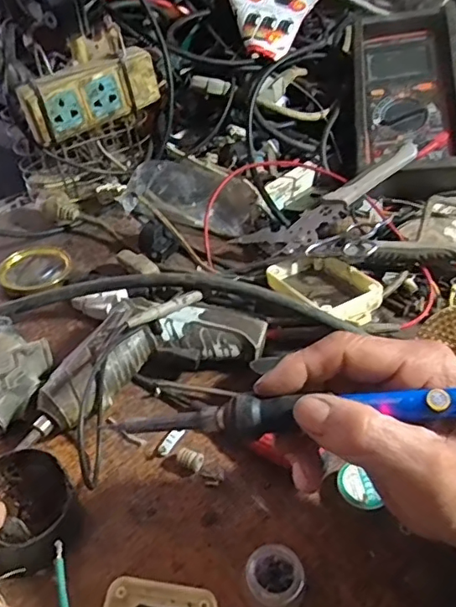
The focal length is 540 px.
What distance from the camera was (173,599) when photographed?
0.300m

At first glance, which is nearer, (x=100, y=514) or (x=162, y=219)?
(x=100, y=514)

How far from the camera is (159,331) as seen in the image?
0.406m

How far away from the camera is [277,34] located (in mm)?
586

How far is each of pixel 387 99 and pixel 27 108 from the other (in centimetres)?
36.4

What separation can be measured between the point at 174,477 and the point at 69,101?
14.37 inches

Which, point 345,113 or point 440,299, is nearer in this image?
point 440,299

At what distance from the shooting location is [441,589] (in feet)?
1.018

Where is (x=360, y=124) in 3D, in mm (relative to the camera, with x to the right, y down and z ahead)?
(135, -184, 556)

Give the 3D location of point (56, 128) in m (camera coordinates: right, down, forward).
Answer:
(-0.165, -0.169, 0.517)

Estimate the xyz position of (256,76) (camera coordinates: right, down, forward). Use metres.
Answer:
(0.030, -0.245, 0.584)

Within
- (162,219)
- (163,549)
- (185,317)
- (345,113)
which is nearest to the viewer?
(163,549)

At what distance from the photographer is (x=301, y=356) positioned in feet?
0.843

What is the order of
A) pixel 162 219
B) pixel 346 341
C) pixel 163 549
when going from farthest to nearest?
1. pixel 162 219
2. pixel 163 549
3. pixel 346 341

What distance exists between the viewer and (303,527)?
0.332 meters

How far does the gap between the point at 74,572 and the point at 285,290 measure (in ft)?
0.842

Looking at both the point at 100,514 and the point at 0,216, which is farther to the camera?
the point at 0,216

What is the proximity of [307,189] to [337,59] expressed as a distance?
19.5 cm

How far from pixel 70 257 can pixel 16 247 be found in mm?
60

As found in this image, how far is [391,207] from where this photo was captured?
555mm

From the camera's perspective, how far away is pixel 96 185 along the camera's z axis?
2.010 ft

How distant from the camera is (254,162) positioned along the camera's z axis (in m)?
0.558

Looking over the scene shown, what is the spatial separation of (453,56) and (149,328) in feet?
1.399
